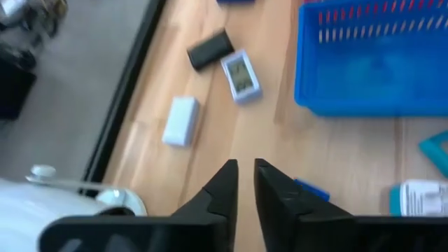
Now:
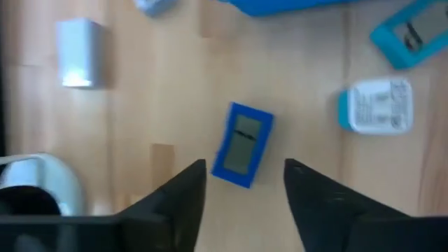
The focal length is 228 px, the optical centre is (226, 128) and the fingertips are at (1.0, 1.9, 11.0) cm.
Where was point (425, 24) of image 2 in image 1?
out of view
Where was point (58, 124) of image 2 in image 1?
[147, 169]
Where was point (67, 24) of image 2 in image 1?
[181, 99]
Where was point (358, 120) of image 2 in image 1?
[409, 212]
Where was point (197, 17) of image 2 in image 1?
[274, 109]
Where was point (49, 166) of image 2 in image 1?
[131, 199]
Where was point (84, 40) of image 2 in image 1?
[188, 113]
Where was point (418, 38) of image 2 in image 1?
out of view
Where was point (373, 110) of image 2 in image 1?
[424, 206]
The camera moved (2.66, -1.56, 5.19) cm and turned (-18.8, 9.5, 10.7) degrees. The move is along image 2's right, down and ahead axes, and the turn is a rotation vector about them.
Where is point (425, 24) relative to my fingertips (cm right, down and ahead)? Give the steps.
Same point in image 1: out of view, so can't triangulate
Estimated depth ≈ 14.7 cm
Right of the camera ≈ 13.1 cm
Down from the camera ≈ -6.8 cm
Offset = (right, down, depth) − fingertips = (13.1, -6.8, 14.7) − (1.0, 1.9, 11.0) = (12.1, -8.7, 3.7) cm
Would the fingertips close on that exact spot? no
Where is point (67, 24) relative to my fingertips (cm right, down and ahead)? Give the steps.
Same point in image 1: (181, 99)
Lens distortion: small
Without the rotation = (181, 99) rotated by (18.8, -9.5, -10.7) degrees = (120, 28)
Parallax in x = 120 − 67 = 53 px
Pixels from centre = 120 − 226 = -106 px
Depth = (focal length × move right − pixels from centre × move ahead) ÷ parallax = (228 × 2.66 − (-106) × 5.19) ÷ 53 = (606.48 − (-550.14)) ÷ 53 = 1156.62 ÷ 53 = 21.8 cm
Right of the camera ≈ -15.4 cm
Down from the camera ≈ -10.2 cm
Offset = (right, down, depth) − fingertips = (-15.4, -10.2, 21.8) − (1.0, 1.9, 11.0) = (-16.4, -12.1, 10.8) cm
Would the fingertips close on that exact spot? no
